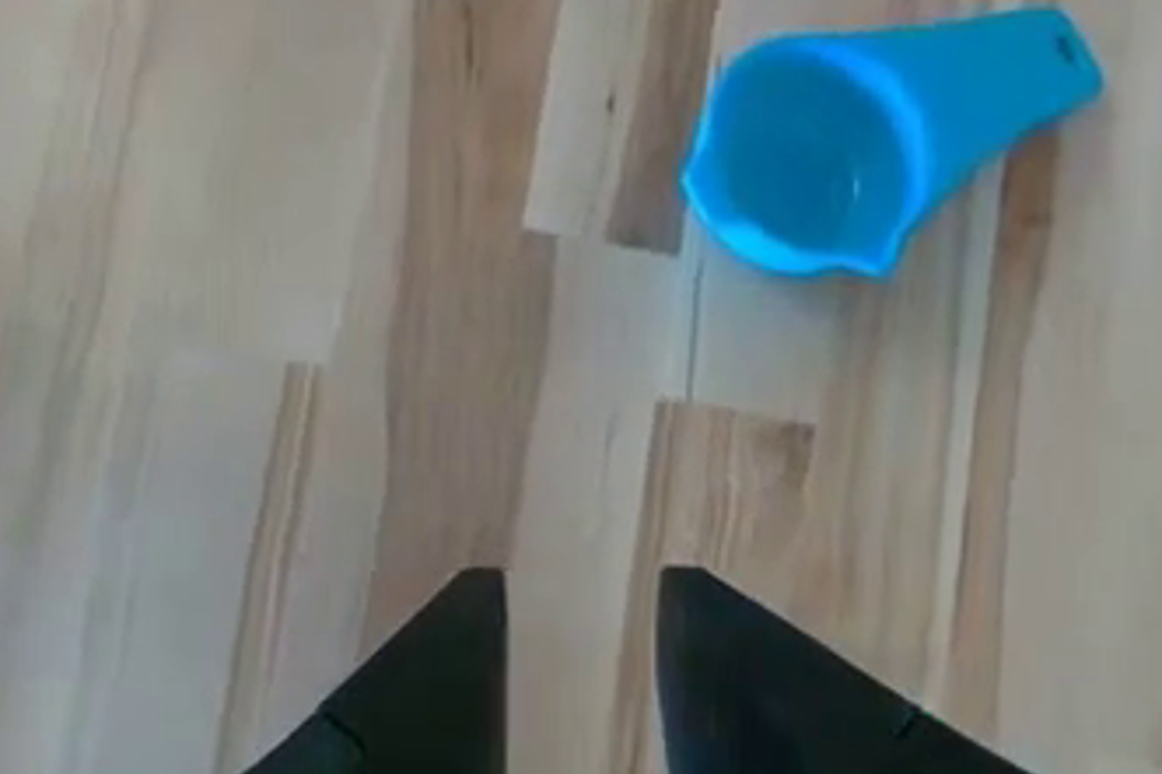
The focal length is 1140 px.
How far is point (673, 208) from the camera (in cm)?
31.7
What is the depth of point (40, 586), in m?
0.297
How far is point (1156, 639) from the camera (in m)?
0.307
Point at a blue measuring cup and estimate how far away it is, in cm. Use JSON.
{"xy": [859, 120], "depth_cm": 29.0}
